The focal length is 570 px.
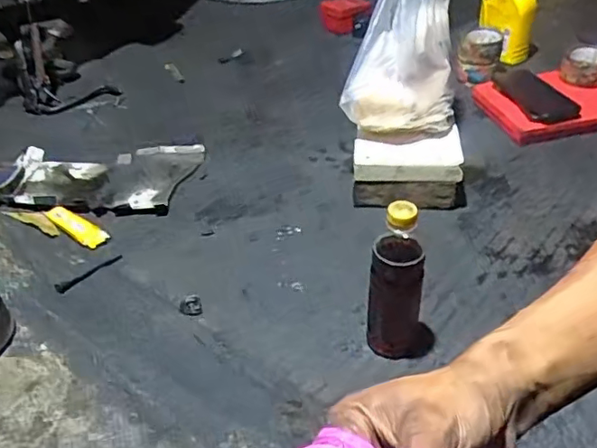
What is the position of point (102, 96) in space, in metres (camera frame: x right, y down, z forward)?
(-0.415, -0.271, 1.199)

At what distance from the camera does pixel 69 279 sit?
0.754 metres

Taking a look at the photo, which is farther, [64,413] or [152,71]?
[152,71]

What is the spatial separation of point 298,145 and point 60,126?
50.2 centimetres

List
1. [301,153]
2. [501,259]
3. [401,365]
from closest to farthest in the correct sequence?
[401,365], [501,259], [301,153]

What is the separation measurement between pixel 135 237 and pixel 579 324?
2.122 ft

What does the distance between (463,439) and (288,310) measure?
46.4 centimetres

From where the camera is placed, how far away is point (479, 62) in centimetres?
106.5

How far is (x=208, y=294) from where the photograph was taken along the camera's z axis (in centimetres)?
73.6

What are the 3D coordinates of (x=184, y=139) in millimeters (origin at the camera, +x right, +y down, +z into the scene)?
(-212, -157, 1055)

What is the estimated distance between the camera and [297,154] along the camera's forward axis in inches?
38.22

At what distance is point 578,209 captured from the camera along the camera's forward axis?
0.831m

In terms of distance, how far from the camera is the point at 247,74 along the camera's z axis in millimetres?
1248

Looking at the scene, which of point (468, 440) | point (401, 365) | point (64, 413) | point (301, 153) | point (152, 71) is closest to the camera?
point (468, 440)

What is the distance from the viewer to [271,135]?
102.0 cm

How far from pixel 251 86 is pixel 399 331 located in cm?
71.6

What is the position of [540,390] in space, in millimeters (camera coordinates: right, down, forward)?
(133, 92, 315)

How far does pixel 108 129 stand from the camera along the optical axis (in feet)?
3.784

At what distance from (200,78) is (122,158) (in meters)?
0.364

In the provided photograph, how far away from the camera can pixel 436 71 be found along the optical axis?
83.1cm

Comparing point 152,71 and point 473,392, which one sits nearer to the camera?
point 473,392

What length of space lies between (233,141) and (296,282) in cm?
38.2

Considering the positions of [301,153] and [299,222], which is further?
[301,153]
